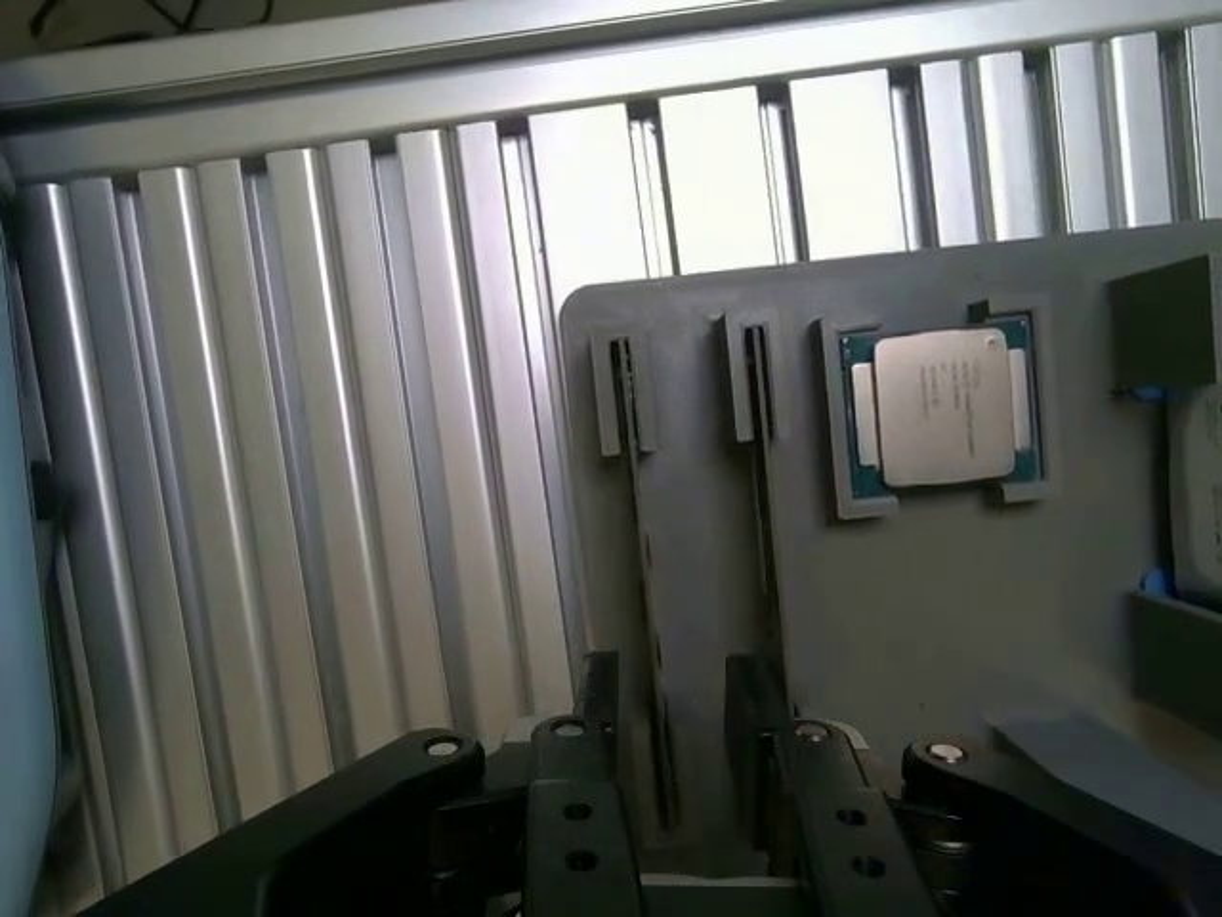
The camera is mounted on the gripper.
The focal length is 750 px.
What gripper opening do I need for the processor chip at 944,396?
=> 3.8 cm.
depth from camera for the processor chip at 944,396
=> 20.8 cm.
